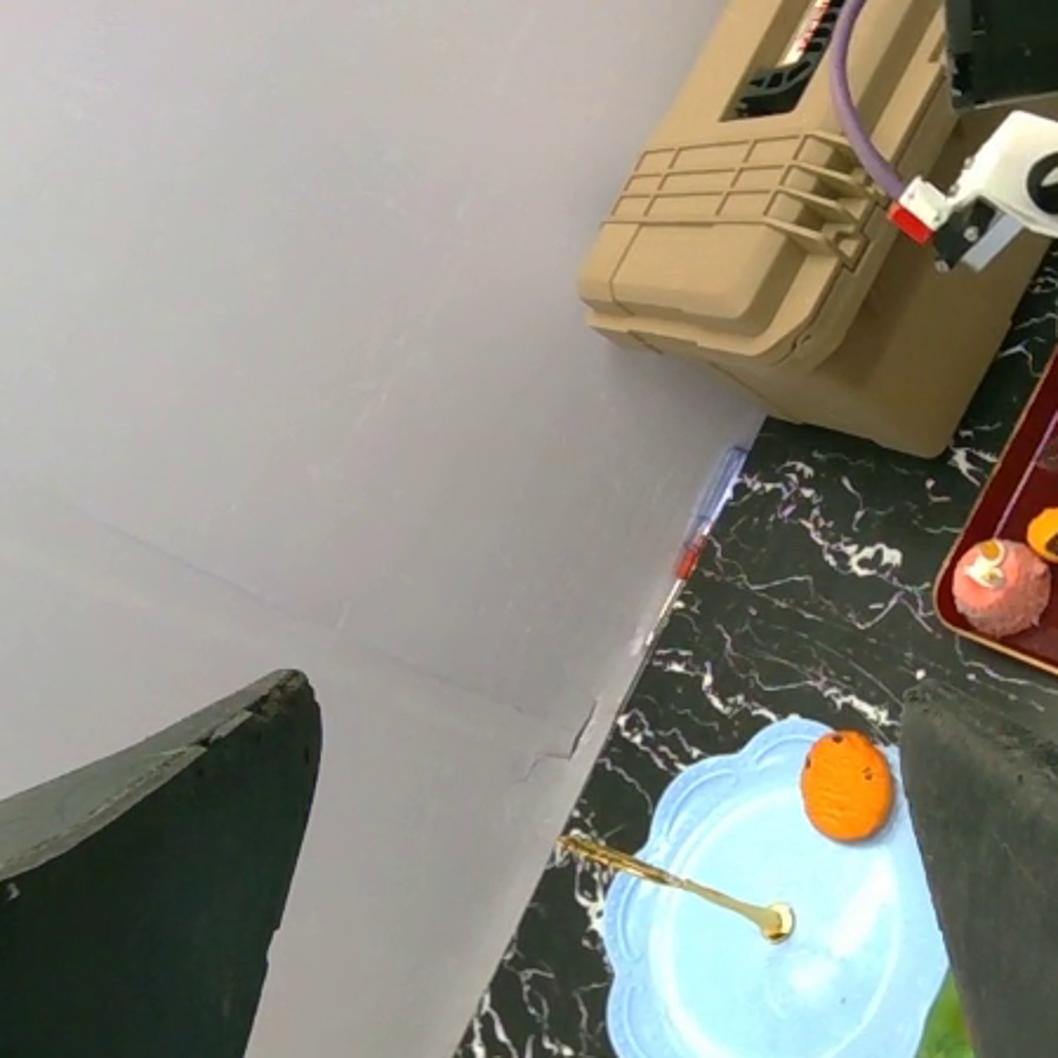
### Is the strip of image to the left of the pink cake wider than the strip to its right?
yes

### Would pulling the pink cake to the left bring it closer to the centre of the photo?
yes

